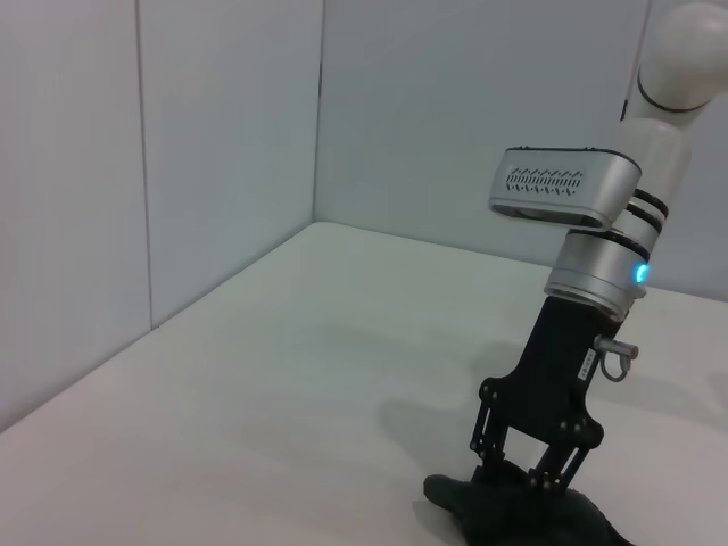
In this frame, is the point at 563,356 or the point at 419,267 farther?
the point at 419,267

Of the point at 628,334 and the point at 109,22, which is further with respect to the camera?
the point at 628,334

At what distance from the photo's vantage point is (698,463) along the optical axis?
1.895 feet

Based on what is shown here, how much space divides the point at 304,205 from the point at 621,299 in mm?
611

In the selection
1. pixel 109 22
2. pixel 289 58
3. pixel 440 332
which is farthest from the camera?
pixel 289 58

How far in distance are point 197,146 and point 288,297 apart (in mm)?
197

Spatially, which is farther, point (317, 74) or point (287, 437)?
point (317, 74)

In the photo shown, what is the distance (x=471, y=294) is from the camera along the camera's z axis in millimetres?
842

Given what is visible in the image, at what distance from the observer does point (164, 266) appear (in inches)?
27.12

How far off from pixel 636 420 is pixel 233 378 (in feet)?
1.19

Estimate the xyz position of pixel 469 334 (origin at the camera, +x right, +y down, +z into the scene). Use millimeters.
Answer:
(121, 63, 743)

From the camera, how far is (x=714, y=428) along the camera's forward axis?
626 millimetres

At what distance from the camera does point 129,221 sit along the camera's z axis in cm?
62.3

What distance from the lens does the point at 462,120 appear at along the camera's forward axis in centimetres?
90.3

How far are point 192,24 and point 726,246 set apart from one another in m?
0.68

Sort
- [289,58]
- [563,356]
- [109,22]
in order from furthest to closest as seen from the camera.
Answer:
[289,58] → [109,22] → [563,356]

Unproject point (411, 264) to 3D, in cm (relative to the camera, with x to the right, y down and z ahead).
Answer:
(7.2, -1.5, 90.7)

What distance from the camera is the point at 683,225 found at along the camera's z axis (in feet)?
2.86

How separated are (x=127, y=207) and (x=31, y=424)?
0.647 ft

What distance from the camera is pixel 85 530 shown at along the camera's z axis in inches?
17.77

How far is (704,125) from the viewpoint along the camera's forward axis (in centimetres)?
81.9

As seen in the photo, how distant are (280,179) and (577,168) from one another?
527 mm

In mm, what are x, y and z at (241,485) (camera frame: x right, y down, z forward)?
(-83, 151, 503)
